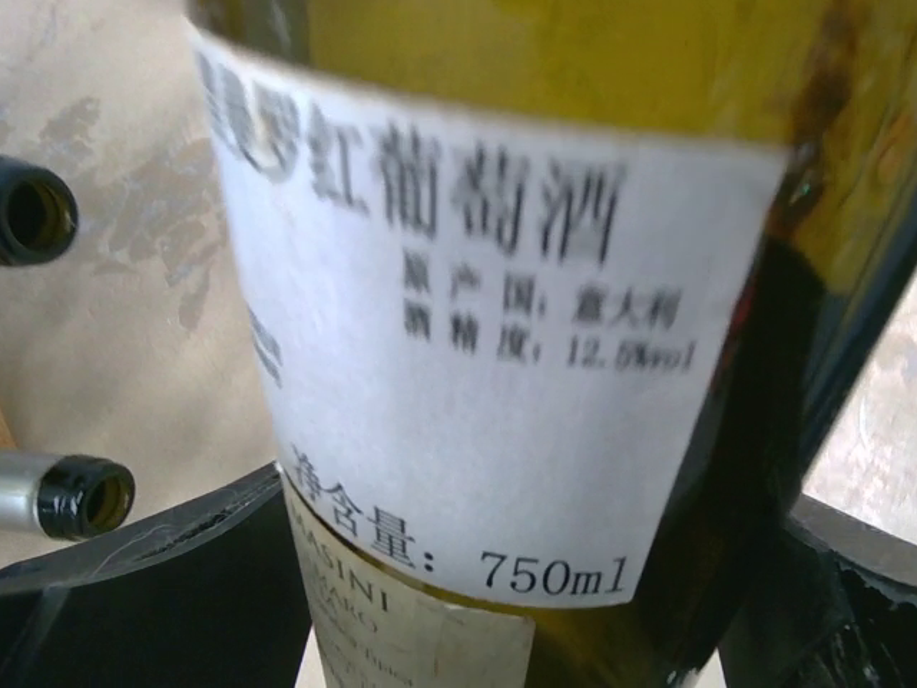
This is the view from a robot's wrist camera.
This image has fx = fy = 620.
distance camera the bottle at (x=588, y=204)
Give it in mm. Use a full sentence.
=> The image puts the bottle at (x=588, y=204) at a depth of 42 millimetres.
Should you shift left or right to be lined up with the bottle at (x=588, y=204)? Use a full sentence.
=> To center on the bottle at (x=588, y=204), the arm must translate right.
